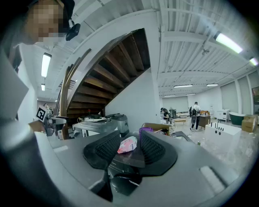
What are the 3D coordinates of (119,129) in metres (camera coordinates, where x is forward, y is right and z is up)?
(1.342, -0.258, -0.641)

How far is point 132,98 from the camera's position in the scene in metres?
1.85

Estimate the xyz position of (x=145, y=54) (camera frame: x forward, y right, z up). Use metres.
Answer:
(1.279, 0.369, 1.170)

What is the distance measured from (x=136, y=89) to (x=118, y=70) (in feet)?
2.66

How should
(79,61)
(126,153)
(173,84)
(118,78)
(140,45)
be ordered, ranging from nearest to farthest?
1. (126,153)
2. (79,61)
3. (140,45)
4. (118,78)
5. (173,84)

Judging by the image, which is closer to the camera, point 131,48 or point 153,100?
point 131,48

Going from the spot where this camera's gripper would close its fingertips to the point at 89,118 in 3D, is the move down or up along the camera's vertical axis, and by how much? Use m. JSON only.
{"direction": "down", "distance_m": 0.270}

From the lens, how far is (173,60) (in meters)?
1.41

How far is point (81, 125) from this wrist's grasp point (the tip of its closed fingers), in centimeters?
96.3

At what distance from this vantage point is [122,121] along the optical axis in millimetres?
1389

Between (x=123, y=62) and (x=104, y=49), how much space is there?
0.50 meters

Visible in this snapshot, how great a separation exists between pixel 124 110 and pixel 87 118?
111.1 centimetres

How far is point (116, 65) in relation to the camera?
3.558 feet

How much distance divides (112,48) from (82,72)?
26.07 inches

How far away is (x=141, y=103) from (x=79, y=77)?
161.0 centimetres

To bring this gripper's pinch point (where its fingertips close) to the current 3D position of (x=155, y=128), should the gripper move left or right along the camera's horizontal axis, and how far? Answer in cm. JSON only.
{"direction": "right", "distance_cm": 55.7}

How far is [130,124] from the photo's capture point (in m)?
1.81

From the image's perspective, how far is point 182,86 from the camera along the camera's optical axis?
2.76 meters

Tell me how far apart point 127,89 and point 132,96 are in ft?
0.95

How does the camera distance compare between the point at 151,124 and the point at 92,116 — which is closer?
the point at 151,124

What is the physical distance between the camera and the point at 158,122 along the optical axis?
1.82m

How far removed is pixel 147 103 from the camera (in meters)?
1.73

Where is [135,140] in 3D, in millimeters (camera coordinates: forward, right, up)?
(625, 58, -441)

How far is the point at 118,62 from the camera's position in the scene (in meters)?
1.16

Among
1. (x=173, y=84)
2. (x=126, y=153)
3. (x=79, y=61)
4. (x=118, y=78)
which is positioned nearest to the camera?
(x=126, y=153)

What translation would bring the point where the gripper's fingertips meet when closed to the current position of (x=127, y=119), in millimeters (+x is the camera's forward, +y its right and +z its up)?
(1743, -73, -485)

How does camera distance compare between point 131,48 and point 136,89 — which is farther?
point 136,89
